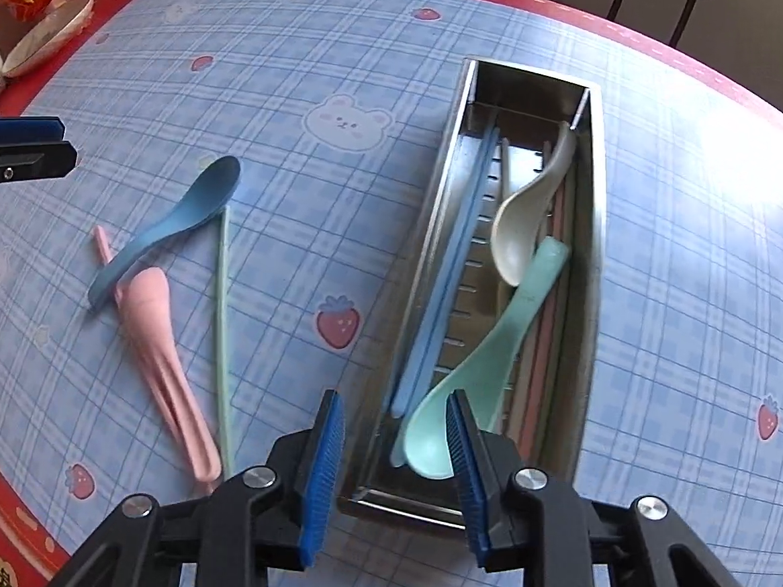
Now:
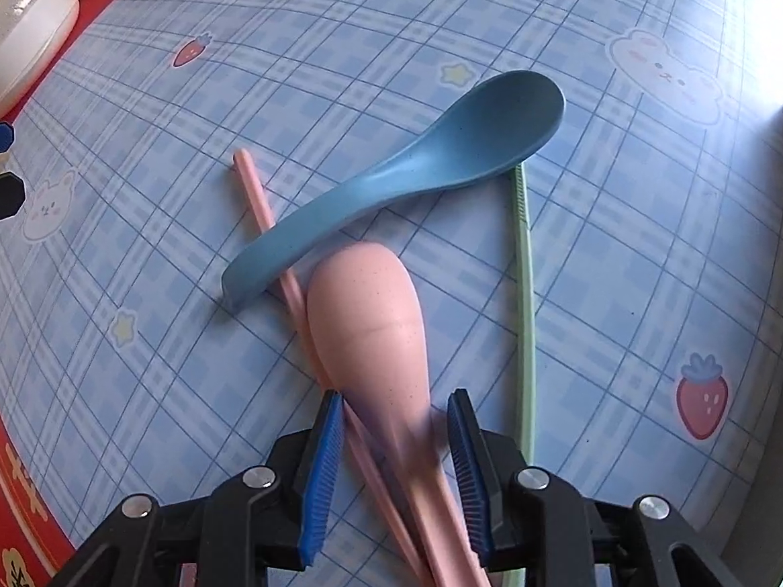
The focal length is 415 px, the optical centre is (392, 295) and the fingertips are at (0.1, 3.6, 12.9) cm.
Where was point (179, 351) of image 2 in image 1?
[70, 341]
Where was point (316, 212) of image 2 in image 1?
[125, 252]
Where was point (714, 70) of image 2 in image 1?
[392, 105]
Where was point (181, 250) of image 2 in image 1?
[71, 287]
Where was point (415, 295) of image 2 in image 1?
[167, 287]
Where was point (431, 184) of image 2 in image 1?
[175, 230]
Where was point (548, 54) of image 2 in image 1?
[261, 135]
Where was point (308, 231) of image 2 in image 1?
[121, 262]
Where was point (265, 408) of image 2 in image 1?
[108, 362]
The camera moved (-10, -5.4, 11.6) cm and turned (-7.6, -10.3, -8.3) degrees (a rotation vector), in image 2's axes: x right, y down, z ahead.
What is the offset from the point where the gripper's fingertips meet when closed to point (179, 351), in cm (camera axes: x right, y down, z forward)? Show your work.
Match in image 1: (70, 341)
Lens distortion: large, but it has little effect on this depth
Corrected for the turn = (70, 341) rotated by (7.6, 10.3, 8.3) degrees = (176, 247)
Disparity in y = 247 - 351 = -104 px
Pixels from centre = 247 - 295 = -48 px
Depth = (focal length × move down - pixels from centre × move ahead) / disparity = (415 × (-5.4) - (-48) × 11.6) / (-104) = (-2241 - (-556.8)) / (-104) = -1684.2 / (-104) = 16.2 cm
Right of the camera ≈ -9.2 cm
Down from the camera ≈ 2.5 cm
Offset = (right, down, depth) - fingertips = (-9.2, 2.5, 16.2) - (0.1, 3.6, 12.9) = (-9.3, -1.1, 3.3) cm
Between the fingers? no
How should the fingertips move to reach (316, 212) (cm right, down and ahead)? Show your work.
Match in image 1: (125, 252)
Lens distortion: too large to triangulate
Depth ≈ 13.5 cm
Right of the camera = (x - centre x) × depth / focal length = (316 - 392) × 13.5 / 415 = -2.5 cm
Down from the camera = (y - centre y) × depth / focal length = (212 - 295) × 13.5 / 415 = -2.7 cm
Offset = (right, down, depth) - fingertips = (-2.5, -2.7, 13.5) - (0.1, 3.6, 12.9) = (-2.6, -6.3, 0.6) cm
Between the fingers? no
